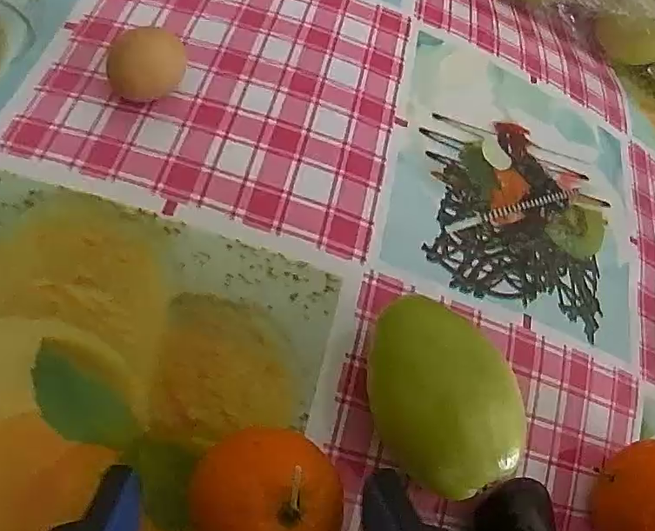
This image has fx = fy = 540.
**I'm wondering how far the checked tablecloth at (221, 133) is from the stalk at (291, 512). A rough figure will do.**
5 inches.

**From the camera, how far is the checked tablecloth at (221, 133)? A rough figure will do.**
7 inches.

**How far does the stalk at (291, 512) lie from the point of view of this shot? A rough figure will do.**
4 inches.

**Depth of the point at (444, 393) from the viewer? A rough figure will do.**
5 inches.

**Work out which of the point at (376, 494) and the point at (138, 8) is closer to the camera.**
The point at (376, 494).

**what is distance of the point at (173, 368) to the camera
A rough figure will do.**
5 inches.

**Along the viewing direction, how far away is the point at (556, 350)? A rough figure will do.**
7 inches.

